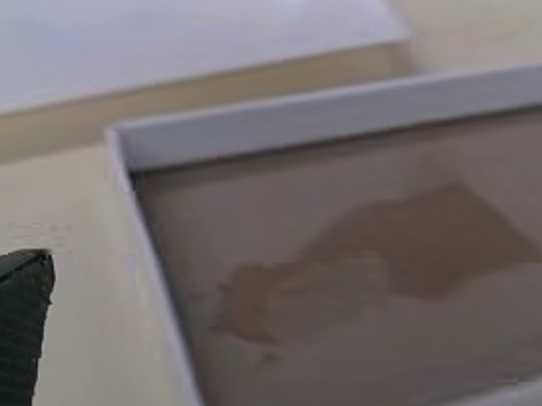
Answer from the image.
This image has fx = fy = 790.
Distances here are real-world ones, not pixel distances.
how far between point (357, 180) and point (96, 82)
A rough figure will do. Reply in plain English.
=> approx 8 cm
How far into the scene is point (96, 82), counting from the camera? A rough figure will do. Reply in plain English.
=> The depth is 22 cm.
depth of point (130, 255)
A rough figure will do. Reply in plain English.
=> The camera is 19 cm from point (130, 255).
